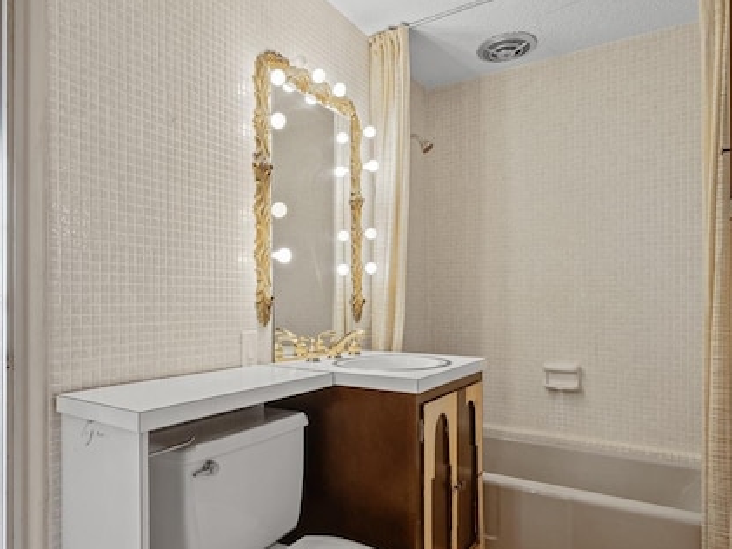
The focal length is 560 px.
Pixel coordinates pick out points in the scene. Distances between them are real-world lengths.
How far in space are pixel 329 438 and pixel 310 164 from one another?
113 cm

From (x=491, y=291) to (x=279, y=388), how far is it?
6.30ft

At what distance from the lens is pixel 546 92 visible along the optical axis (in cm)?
313

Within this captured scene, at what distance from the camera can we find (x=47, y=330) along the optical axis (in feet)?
4.19

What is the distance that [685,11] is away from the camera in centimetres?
272

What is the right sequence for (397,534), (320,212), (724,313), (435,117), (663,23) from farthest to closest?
(435,117) → (663,23) → (320,212) → (724,313) → (397,534)

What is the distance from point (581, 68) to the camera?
305 cm

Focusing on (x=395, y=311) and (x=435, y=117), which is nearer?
(x=395, y=311)

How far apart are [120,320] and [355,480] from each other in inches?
34.7

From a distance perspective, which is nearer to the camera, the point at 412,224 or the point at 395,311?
the point at 395,311

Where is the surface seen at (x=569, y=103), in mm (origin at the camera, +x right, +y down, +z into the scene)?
(1013, -861, 3063)

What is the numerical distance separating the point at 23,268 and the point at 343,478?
113 centimetres

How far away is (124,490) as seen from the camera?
1.12 metres

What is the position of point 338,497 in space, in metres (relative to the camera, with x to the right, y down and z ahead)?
(-0.09, 0.73, 1.77)

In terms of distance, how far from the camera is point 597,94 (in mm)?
3000

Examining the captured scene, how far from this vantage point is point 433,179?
3.37 m

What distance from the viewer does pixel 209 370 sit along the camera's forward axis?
5.74ft

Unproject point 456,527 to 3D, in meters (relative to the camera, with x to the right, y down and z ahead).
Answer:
(0.31, 0.89, 1.95)

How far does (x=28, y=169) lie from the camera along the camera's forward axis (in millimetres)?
1286

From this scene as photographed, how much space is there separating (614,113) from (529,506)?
75.3 inches

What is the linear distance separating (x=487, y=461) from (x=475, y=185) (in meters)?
1.50

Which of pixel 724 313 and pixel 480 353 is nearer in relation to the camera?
pixel 724 313

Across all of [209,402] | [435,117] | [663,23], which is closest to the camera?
[209,402]
